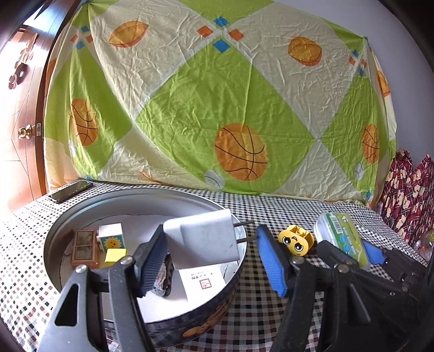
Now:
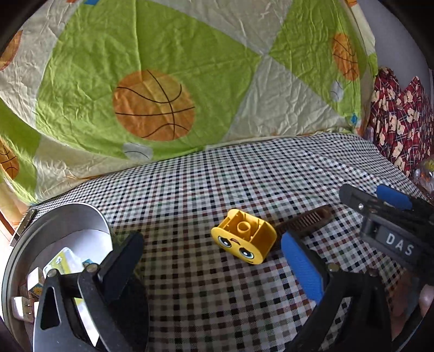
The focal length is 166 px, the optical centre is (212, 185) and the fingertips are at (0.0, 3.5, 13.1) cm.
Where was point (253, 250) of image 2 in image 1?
[305, 244]
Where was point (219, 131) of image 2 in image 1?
[275, 185]
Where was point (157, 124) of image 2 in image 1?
[240, 166]
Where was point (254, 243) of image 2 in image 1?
[306, 240]
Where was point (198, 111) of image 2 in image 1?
[268, 166]
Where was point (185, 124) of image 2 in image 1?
[257, 172]
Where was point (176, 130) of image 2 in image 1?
[251, 174]
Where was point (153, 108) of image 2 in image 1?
[242, 154]
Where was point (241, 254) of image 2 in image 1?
[294, 248]
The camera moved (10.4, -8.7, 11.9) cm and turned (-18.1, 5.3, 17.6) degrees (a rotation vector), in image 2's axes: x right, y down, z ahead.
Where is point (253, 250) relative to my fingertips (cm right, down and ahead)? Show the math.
Same point in image 1: (305, 244)
Lens distortion: large, but it has little effect on this depth
Without the rotation = (305, 244) rotated by (18.1, -5.3, -17.6) degrees = (288, 163)
Parallax in y = 163 - 250 = -87 px
Pixels from centre = 163 - 185 = -22 px
Depth = (focal length * move down - pixels from centre * move ahead) / parallax = (166 * (-8.7) - (-22) * 11.9) / (-87) = (-1444.2 - (-261.8)) / (-87) = -1182.4 / (-87) = 13.6 cm
Right of the camera ≈ 3.7 cm
Down from the camera ≈ 5.8 cm
Offset = (right, down, depth) - fingertips = (3.7, 5.8, 13.6) - (0.0, 3.5, 13.1) = (3.7, 2.3, 0.5) cm
If I closed now, would that point be between the fingertips? no
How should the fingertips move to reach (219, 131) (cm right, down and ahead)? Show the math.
Same point in image 1: (275, 185)
Lens distortion: too large to triangulate
Depth by eye ≈ 34.8 cm
Right of the camera ≈ 1.6 cm
Down from the camera ≈ -11.6 cm
Offset = (right, down, depth) - fingertips = (1.6, -11.6, 34.8) - (0.0, 3.5, 13.1) = (1.6, -15.1, 21.7) cm
If I closed now, would that point be between the fingertips? no
